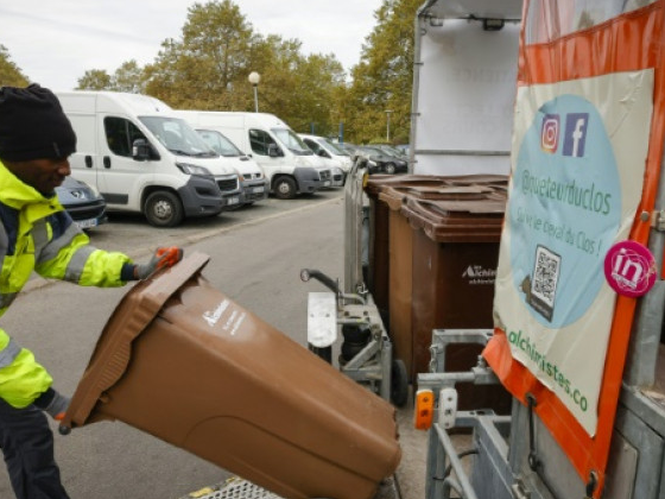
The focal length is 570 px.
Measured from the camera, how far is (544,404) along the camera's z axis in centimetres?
156

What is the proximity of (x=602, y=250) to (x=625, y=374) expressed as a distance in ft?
0.87

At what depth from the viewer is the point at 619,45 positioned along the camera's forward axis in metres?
1.19

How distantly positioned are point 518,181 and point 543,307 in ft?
1.39

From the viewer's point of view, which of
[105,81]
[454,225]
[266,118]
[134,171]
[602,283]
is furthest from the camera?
[105,81]

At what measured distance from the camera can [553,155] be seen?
1.49 metres

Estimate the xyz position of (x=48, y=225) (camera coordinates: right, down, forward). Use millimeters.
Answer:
(-1240, -107, 2431)

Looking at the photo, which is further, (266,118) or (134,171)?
(266,118)

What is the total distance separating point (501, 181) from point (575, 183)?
11.1 ft

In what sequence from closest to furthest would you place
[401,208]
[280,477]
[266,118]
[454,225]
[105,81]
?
[280,477] < [454,225] < [401,208] < [266,118] < [105,81]

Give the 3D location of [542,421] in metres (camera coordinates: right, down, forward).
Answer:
(0.58, 0.48, 1.62)

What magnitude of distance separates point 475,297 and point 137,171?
891 centimetres

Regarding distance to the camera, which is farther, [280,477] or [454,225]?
[454,225]

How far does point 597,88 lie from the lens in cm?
127

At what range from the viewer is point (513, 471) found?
1856mm

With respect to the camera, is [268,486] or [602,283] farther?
[268,486]

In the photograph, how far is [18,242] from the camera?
2156mm

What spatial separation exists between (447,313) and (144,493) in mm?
1889

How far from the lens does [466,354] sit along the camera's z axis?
3178 mm

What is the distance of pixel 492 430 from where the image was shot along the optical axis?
1.97 m

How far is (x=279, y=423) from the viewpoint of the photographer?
203cm

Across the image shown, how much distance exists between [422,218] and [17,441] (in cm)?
219

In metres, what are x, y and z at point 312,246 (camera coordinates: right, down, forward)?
(-0.34, -0.06, 9.56)
